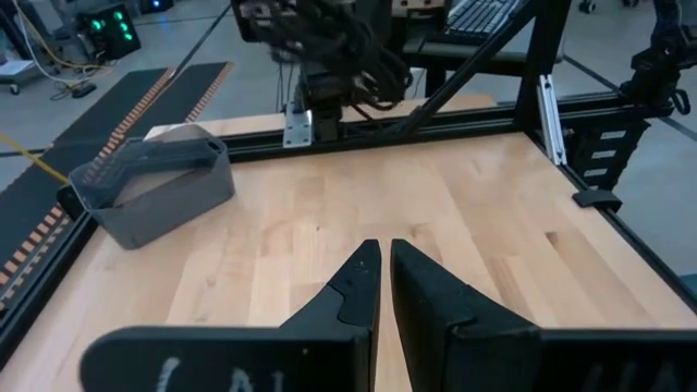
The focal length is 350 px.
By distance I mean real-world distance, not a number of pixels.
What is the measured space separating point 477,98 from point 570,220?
36.4 cm

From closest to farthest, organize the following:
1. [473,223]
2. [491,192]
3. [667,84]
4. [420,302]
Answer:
[420,302]
[473,223]
[491,192]
[667,84]

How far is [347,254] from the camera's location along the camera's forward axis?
454 millimetres

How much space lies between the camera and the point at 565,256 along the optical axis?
16.74 inches

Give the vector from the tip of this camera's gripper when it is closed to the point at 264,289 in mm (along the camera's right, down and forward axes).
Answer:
(-115, 89, 312)

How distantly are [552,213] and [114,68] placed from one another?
4429mm

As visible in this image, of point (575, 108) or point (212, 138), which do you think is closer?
point (212, 138)

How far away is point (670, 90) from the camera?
0.63 metres

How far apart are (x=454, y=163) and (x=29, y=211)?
2346mm

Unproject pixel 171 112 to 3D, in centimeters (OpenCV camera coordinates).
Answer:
(-140.1, -67.3, 272.9)

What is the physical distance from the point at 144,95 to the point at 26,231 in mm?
1645

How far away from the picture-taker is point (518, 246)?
17.43 inches

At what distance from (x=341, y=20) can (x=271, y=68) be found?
3330mm

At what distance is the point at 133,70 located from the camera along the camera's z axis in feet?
11.66

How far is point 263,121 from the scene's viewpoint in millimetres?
734

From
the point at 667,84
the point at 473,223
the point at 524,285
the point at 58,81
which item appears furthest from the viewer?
the point at 58,81

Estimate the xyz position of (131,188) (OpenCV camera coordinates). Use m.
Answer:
(-0.340, -0.016, 0.539)

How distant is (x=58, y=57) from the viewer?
3519mm

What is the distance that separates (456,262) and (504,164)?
23.2 centimetres

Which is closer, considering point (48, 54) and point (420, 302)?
point (420, 302)

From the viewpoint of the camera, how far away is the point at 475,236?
1.512 ft

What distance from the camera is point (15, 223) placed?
184.5cm

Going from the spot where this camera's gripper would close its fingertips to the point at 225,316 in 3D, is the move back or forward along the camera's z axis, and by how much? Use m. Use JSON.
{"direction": "forward", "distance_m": 0.287}

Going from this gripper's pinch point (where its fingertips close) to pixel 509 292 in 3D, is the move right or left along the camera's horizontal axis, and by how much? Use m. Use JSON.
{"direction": "right", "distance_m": 0.166}

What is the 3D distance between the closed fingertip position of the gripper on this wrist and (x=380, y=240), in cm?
36.2

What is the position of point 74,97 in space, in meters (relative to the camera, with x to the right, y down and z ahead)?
(-2.493, -0.915, 3.139)
